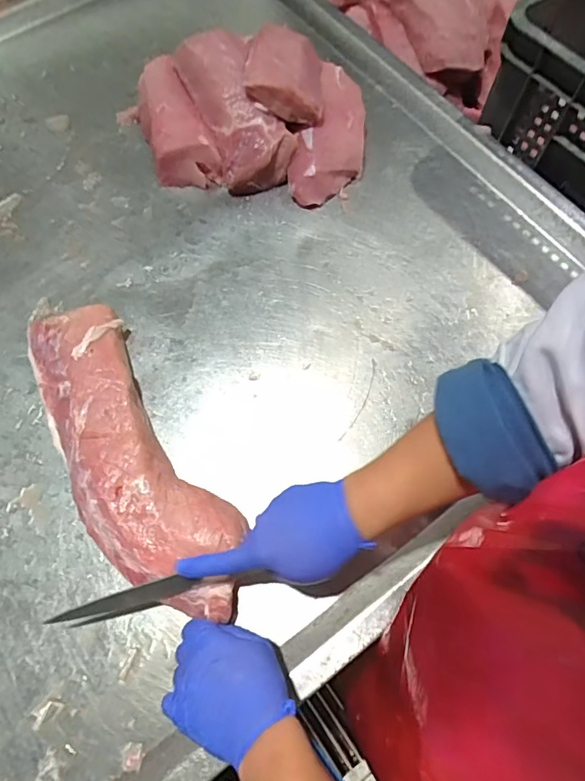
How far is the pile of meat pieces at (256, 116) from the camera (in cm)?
69.3
